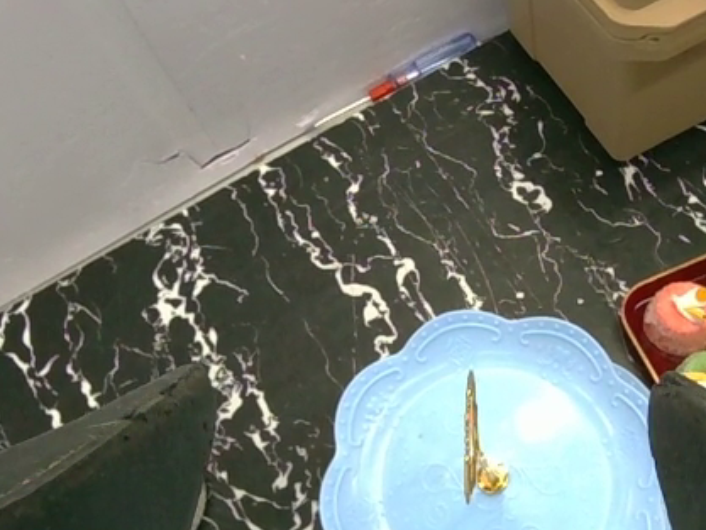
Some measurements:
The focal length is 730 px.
Looking through the camera, point 217,515 is about 564 millimeters away.
The estimated depth of point 539,65 from the camera is 699 millimeters.
The estimated depth of point 644,77 from the camera is 517 millimeters.
